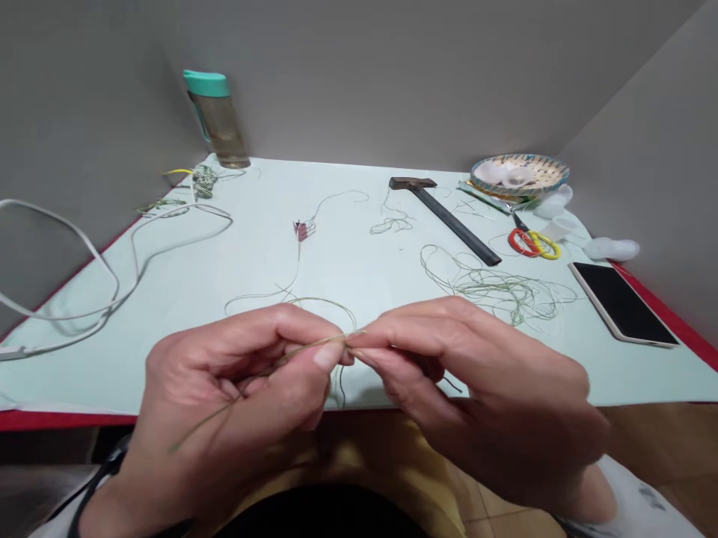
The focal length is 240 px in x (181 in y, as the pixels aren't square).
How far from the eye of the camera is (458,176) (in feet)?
1.910

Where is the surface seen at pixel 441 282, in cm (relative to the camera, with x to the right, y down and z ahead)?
(11.5, 2.5, 32.9)

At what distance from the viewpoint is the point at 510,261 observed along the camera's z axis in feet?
1.250

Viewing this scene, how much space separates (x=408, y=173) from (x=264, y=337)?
23.68 inches

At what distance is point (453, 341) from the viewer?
0.078 metres

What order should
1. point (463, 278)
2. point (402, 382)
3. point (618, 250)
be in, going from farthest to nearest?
point (618, 250)
point (463, 278)
point (402, 382)

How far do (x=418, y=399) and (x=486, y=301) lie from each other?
274 mm

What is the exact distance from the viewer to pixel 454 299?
0.314ft

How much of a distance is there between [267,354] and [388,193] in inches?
18.74

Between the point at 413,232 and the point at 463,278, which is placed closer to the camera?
the point at 463,278

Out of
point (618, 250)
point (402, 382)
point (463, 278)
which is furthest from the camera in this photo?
point (618, 250)

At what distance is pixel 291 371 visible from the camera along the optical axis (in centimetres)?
8.4

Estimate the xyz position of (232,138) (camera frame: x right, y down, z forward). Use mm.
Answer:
(-244, -334, 454)

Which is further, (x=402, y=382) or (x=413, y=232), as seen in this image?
(x=413, y=232)

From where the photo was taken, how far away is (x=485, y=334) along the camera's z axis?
0.086 meters

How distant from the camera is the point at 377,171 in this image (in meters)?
0.561

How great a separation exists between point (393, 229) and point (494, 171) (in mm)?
297

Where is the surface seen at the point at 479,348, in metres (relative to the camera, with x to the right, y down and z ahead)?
(0.040, 0.035, 0.077)

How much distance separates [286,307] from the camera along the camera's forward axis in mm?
99

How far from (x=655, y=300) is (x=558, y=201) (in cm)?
27.6

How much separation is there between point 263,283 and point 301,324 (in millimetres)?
224

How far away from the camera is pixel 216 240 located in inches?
13.51
